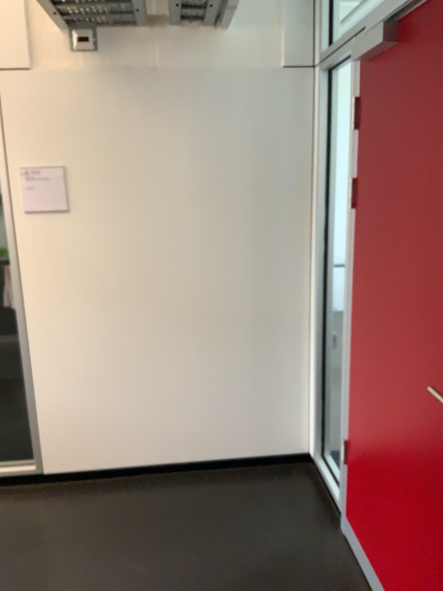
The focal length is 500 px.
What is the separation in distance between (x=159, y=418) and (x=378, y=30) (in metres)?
2.11

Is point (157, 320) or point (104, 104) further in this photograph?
point (157, 320)

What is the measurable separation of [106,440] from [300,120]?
2.00 m

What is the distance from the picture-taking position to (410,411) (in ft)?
5.11

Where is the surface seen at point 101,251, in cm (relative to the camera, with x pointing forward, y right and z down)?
(254, -61, -19)

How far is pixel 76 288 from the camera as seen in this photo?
8.42ft

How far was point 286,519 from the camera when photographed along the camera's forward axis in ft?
7.93

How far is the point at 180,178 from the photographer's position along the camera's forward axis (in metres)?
2.50

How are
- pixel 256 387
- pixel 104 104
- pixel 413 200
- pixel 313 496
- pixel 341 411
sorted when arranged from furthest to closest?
pixel 256 387, pixel 313 496, pixel 104 104, pixel 341 411, pixel 413 200

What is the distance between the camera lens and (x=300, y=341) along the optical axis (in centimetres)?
276

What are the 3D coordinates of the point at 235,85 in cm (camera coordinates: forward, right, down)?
(244, 7, -100)

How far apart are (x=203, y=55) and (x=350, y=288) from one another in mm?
1339

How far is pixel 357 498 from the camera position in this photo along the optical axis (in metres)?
2.07

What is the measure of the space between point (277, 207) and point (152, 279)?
2.45 feet

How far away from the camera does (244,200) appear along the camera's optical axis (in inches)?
101

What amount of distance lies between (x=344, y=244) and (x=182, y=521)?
1611 millimetres

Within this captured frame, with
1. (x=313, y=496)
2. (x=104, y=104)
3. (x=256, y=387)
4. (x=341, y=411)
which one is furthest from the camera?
(x=256, y=387)

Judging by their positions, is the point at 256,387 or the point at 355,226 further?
the point at 256,387

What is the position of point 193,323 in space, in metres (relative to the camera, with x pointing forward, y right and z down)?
(2.67, -0.14, 0.18)

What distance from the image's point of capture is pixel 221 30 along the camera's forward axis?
93.7 inches

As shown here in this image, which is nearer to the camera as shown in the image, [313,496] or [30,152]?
[30,152]

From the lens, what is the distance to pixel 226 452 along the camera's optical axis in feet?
9.38

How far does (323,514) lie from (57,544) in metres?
1.26
